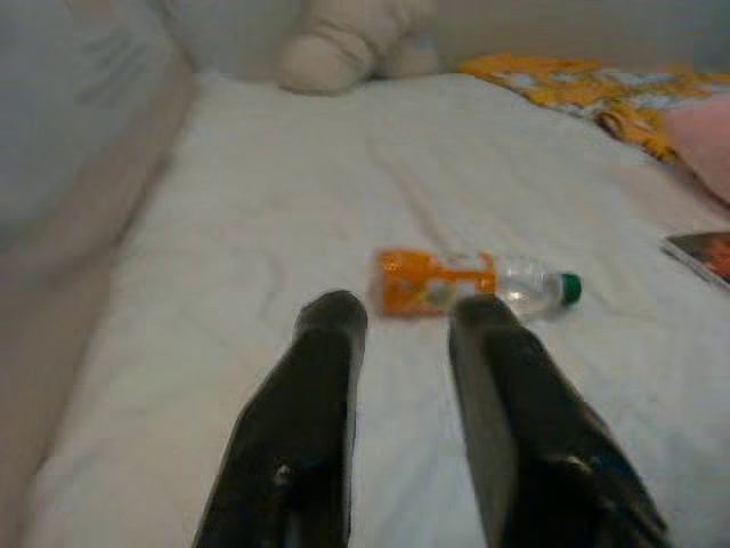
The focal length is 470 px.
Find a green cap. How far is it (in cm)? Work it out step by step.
Position in the image: (572, 280)
Edges: (571, 273), (571, 304)
Span in the image = 304 − 273 = 31 px
Physical span ≈ 2.8 cm
Distance = focal length × physical span / span in the image = 470 × 2.8 / 31 = 42.5 cm
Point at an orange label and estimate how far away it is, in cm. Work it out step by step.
Position in the image: (422, 282)
Edges: (381, 282), (495, 282)
Span in the image = 495 − 381 = 114 px
Physical span ≈ 9.7 cm
Distance = focal length × physical span / span in the image = 470 × 9.7 / 114 = 40.0 cm
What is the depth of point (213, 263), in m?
0.47
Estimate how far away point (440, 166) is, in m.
0.71
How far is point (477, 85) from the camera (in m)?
1.12
